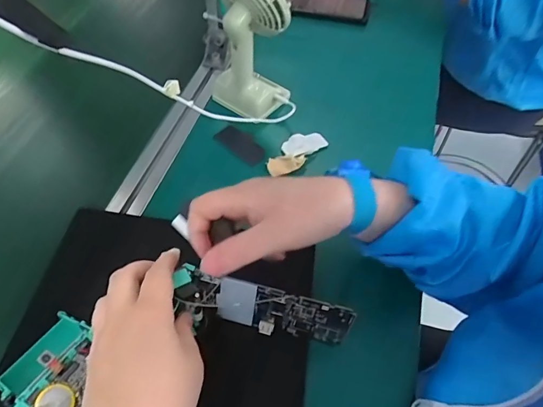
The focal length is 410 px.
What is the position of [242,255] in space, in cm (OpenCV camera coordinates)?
(-2.1, 3.7, 29.4)

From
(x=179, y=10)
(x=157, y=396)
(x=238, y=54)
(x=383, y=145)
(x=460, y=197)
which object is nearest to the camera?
(x=157, y=396)

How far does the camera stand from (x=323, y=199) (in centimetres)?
31.1

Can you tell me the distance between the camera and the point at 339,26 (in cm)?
68.9

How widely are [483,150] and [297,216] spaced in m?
1.155

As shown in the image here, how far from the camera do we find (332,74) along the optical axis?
2.715 feet

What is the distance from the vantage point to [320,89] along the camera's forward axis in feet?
2.855

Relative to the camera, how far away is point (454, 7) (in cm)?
69.6

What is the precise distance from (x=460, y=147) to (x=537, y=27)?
2.382 feet

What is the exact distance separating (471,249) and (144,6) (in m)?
0.867

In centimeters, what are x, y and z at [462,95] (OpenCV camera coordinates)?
(36.1, -20.4, 79.2)

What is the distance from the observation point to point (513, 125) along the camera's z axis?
857mm

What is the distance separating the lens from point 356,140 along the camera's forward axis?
1.011 metres

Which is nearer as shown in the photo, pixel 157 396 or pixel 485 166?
pixel 157 396

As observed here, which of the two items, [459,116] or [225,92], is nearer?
[225,92]

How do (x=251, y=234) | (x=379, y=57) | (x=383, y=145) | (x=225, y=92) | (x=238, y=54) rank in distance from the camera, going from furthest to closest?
(x=383, y=145) > (x=379, y=57) > (x=225, y=92) > (x=238, y=54) > (x=251, y=234)

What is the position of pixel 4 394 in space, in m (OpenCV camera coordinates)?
(-0.184, 0.131, 0.279)

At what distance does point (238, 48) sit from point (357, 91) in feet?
1.517

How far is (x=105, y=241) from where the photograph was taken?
0.433 m

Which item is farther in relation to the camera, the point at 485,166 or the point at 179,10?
the point at 485,166

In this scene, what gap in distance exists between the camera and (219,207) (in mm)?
308

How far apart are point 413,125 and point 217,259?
0.824 metres

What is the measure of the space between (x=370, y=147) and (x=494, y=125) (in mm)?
270
